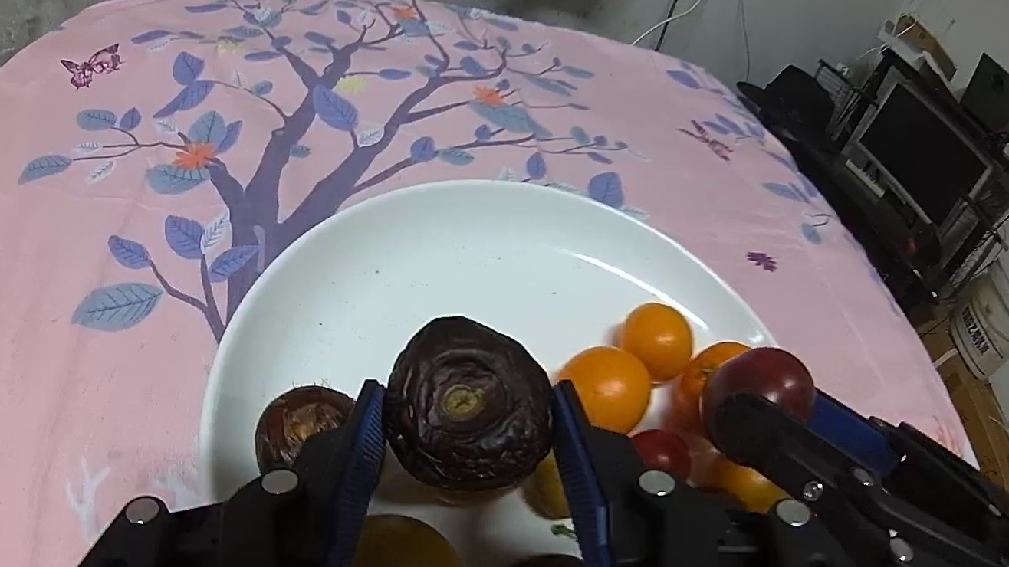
Between the wrinkled dark fruit at column 466, row 404 and the white plate at column 547, row 266, which is at greater depth?
a) the white plate
b) the wrinkled dark fruit
Answer:
a) the white plate
How far apart, point to point, are the white plate at column 547, row 266 and the wrinkled dark fruit at column 466, row 404?
a) 3 in
b) 5 in
Answer:
b) 5 in
Would the wrinkled dark fruit at column 466, row 404 make it through a 3 in-wide passage?
a) No
b) Yes
Answer:
b) Yes
